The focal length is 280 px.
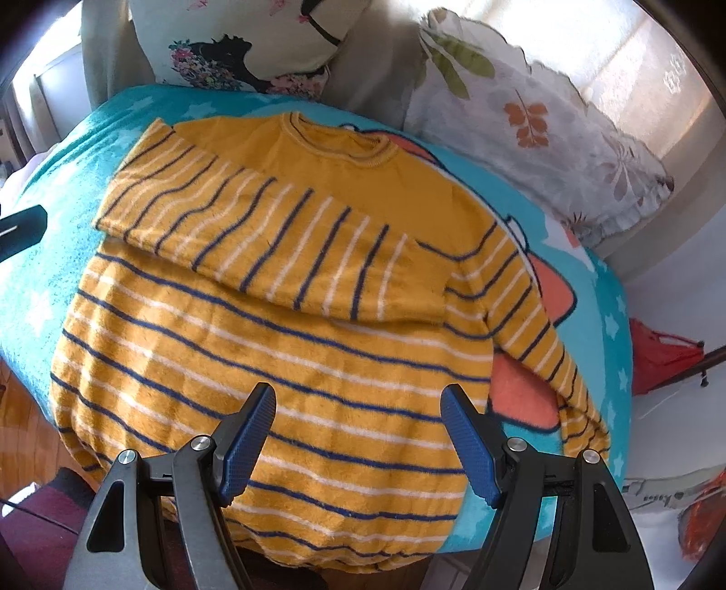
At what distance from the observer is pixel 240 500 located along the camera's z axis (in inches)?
5.66

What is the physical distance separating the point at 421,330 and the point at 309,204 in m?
0.151

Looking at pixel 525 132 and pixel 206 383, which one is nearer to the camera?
pixel 206 383

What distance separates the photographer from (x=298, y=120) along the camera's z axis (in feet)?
0.960

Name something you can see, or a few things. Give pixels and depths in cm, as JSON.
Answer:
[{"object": "mustard-yellow sweater", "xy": [282, 345], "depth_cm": 20.2}]

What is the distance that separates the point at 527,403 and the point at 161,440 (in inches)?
13.27

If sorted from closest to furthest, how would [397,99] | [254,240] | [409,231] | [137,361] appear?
[137,361]
[254,240]
[409,231]
[397,99]

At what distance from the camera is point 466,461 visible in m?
0.081

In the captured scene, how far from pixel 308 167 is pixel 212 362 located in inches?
8.58

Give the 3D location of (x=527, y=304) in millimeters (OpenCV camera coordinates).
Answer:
(177, -9, 255)

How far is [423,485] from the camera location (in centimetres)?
18.7

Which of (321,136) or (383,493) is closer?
(383,493)

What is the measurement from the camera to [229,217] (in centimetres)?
21.9

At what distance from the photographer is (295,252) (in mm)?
225

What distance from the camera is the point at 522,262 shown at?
0.914ft

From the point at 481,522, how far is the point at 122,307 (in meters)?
0.374

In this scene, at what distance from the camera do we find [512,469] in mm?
62

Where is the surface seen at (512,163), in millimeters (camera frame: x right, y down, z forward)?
(235, -228, 334)
